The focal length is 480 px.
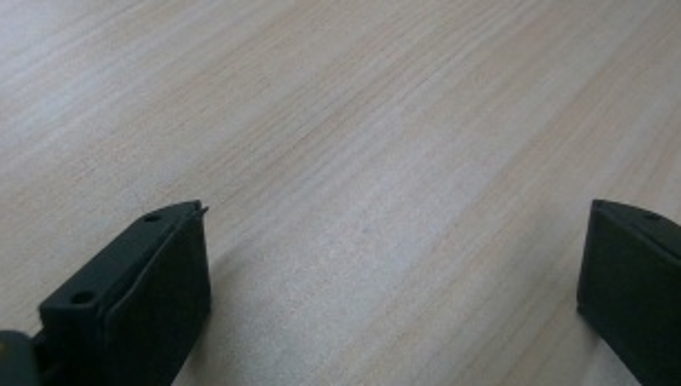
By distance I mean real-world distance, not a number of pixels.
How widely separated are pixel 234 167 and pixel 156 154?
0.068 feet

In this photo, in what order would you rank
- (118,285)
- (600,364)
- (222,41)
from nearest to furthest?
(118,285), (600,364), (222,41)

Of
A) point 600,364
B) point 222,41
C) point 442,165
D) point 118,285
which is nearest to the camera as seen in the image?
point 118,285

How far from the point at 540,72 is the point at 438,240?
0.062 metres

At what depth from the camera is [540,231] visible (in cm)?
11.2

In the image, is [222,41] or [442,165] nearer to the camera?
[442,165]

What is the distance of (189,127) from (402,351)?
78 millimetres

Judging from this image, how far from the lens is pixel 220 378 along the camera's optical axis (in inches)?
3.88

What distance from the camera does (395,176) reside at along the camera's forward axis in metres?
0.120

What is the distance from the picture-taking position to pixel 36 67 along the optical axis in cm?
13.9

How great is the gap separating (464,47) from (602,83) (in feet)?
0.131

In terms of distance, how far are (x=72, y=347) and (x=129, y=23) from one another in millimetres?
116

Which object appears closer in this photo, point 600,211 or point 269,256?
point 600,211

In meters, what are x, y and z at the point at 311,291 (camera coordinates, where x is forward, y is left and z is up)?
(0.106, 0.006, -0.022)

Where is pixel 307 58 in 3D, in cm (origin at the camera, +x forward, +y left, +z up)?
(13.9, 0.9, 3.9)

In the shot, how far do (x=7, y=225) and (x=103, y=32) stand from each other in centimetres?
6.4

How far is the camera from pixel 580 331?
0.331 ft

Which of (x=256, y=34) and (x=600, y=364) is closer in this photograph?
(x=600, y=364)

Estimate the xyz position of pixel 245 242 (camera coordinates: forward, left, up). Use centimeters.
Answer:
(11.2, 2.2, -1.2)

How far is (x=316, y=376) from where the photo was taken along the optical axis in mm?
98

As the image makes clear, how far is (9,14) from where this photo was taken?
0.150m

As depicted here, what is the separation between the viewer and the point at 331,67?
137mm

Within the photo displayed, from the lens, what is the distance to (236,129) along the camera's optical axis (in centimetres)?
12.7
